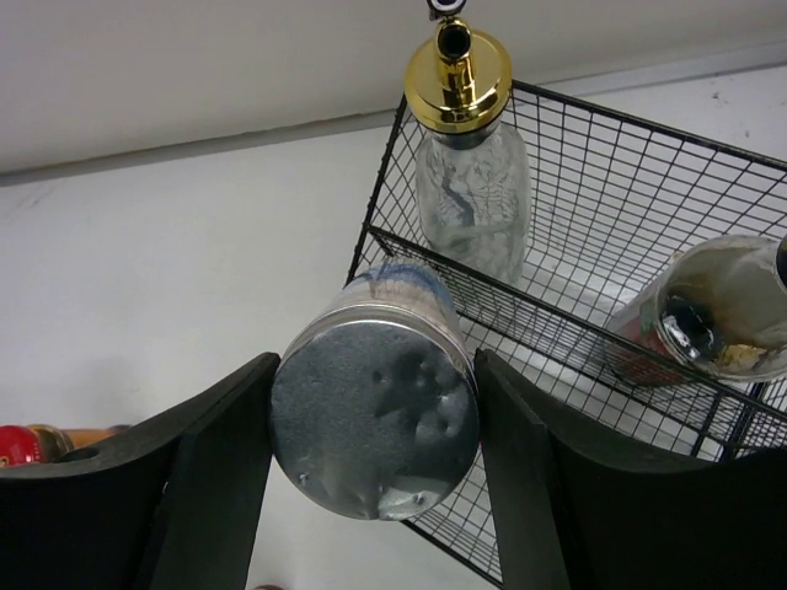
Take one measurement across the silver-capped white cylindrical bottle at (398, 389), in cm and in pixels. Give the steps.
Physical span ≈ 5.2 cm
Endpoints: (271, 401), (473, 382)
Span in the image = sqrt((473 - 271)^2 + (401 - 382)^2) = 203 px
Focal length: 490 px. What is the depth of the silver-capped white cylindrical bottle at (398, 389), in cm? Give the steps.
Depth = focal length * physical span / span in the image = 490 * 5.2 / 203 = 12.6 cm
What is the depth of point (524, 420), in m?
0.092
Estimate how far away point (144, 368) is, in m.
0.514
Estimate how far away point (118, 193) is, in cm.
59.0
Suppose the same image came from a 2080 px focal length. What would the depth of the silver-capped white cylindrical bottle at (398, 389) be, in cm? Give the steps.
Depth = focal length * physical span / span in the image = 2080 * 5.2 / 203 = 53.3 cm
